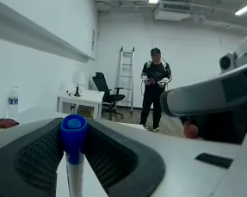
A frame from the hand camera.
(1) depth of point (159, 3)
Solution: About 3.15 m from the camera.
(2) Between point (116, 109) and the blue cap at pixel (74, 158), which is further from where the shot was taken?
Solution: Point (116, 109) is deeper.
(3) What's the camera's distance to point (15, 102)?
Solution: 0.69 m or so.
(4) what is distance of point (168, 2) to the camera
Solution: Point (168, 2) sits about 3.02 m away.
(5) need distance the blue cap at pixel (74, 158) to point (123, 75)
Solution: Just about 4.19 m.
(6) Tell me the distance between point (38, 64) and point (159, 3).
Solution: Straight line: 3.69 m.
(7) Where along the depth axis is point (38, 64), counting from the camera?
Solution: The camera is 0.95 m from point (38, 64).
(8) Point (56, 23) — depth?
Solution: 0.86 m or so.
